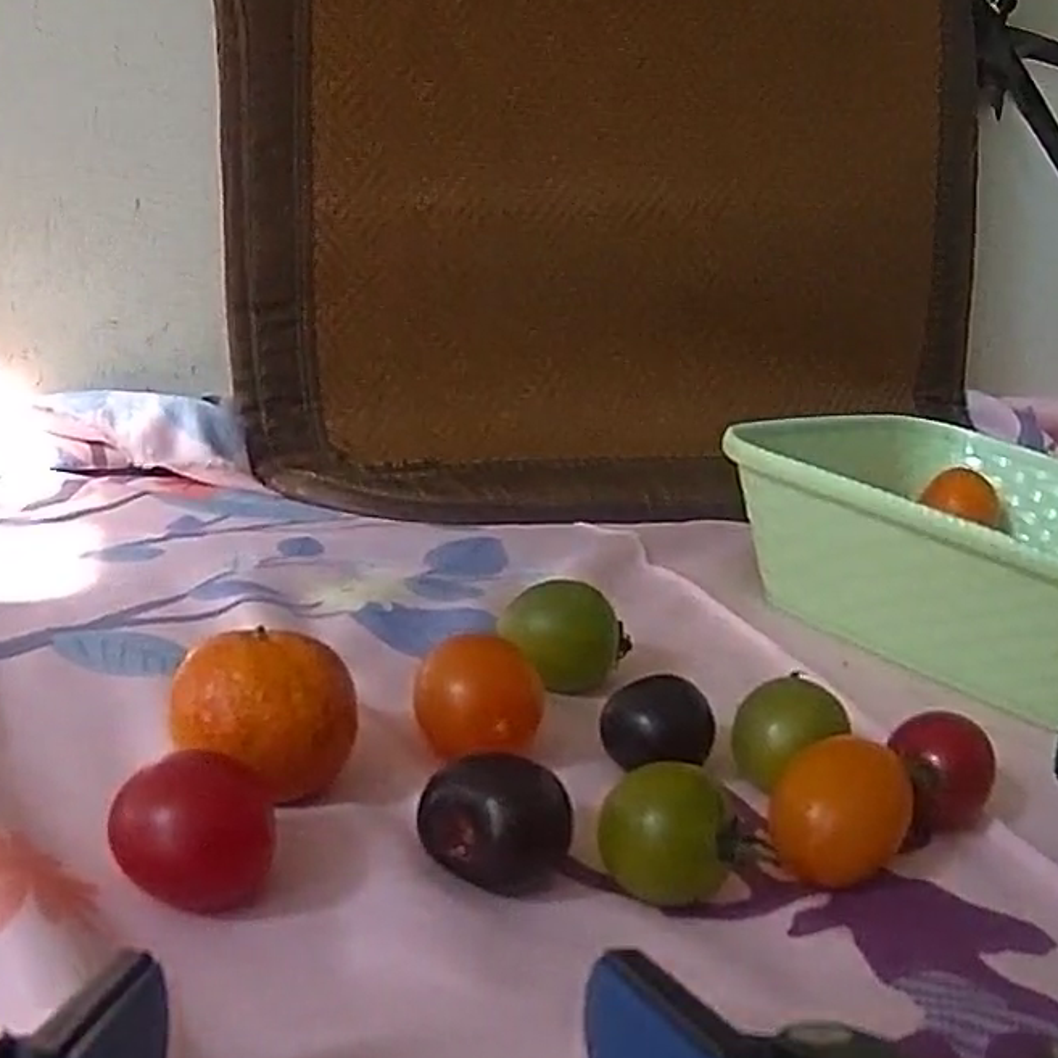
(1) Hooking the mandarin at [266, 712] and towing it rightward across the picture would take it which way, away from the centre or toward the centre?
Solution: toward the centre
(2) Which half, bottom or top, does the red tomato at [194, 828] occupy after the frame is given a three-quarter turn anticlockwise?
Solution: top
